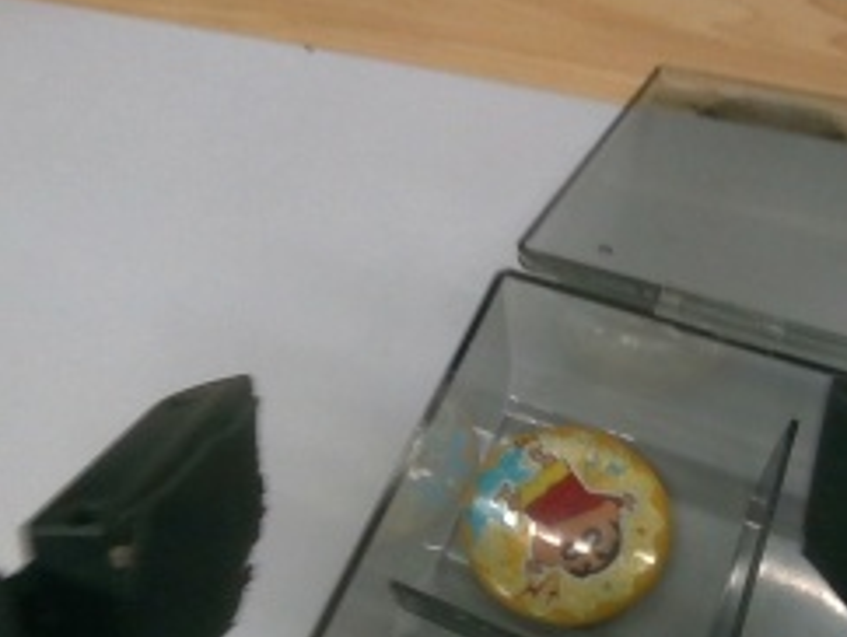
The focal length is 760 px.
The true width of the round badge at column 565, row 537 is 4.2cm.
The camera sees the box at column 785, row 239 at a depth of 20.1cm.
